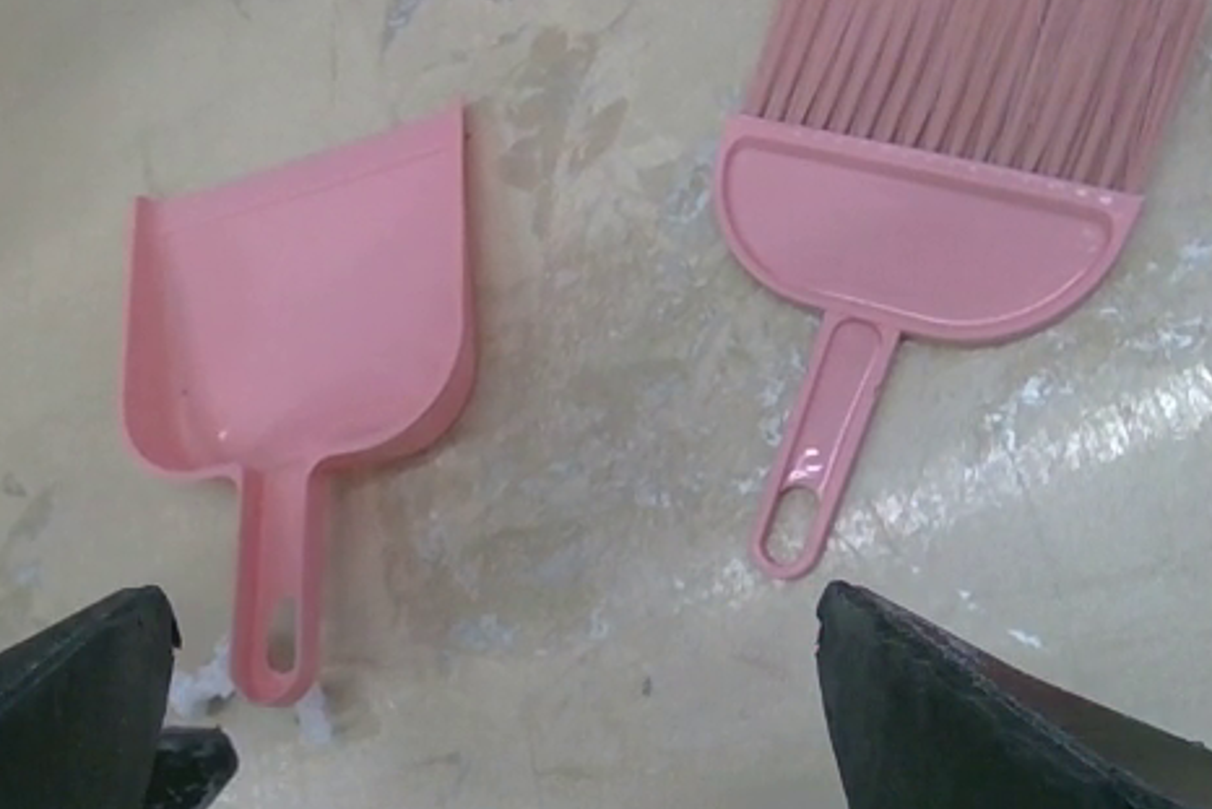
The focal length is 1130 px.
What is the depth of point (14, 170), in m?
0.48
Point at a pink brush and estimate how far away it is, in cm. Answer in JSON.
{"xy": [940, 144], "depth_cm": 33.4}
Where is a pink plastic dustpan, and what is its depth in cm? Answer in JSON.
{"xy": [303, 300], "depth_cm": 41.5}
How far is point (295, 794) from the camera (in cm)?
39.2
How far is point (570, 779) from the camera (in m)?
0.36
